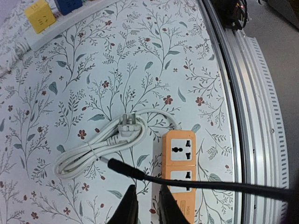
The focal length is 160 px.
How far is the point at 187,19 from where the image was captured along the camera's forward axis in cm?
37.5

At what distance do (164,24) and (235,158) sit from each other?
34.9 cm

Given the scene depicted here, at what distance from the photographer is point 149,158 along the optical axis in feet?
0.85

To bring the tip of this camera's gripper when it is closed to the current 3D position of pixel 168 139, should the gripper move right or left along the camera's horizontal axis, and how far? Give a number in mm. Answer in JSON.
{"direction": "right", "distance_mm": 31}

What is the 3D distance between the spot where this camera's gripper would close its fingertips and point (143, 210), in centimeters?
17.9

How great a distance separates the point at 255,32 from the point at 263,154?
37.8 cm

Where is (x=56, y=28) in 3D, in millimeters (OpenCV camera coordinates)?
(-226, -200, 313)

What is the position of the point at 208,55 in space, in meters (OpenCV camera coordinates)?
(0.138, -0.124, 0.337)

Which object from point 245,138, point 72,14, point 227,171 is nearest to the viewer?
point 227,171

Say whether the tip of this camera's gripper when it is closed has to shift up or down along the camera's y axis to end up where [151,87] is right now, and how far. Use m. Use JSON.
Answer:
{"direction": "up", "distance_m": 0.094}

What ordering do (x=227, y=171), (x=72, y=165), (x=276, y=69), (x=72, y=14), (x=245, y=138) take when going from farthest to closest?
(x=276, y=69)
(x=72, y=14)
(x=245, y=138)
(x=227, y=171)
(x=72, y=165)

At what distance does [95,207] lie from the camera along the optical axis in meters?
0.23

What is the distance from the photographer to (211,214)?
230 millimetres

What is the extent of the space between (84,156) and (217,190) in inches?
9.36

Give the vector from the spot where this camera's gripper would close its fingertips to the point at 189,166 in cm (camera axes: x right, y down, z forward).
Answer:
(6.2, 3.5, 13.5)

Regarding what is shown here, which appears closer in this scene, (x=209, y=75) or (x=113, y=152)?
(x=113, y=152)

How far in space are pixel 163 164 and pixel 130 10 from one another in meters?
0.39

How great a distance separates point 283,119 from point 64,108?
19.53 inches

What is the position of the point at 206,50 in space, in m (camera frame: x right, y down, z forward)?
(0.137, -0.139, 0.342)

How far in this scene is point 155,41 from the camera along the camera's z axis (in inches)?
13.36

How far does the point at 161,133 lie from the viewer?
0.27m

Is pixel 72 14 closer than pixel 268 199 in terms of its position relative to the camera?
No

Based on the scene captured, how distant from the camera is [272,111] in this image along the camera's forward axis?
11.85 inches

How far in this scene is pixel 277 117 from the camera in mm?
298

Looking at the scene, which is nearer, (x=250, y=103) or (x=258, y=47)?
(x=250, y=103)

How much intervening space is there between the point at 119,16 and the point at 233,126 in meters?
0.38

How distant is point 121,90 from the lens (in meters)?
0.29
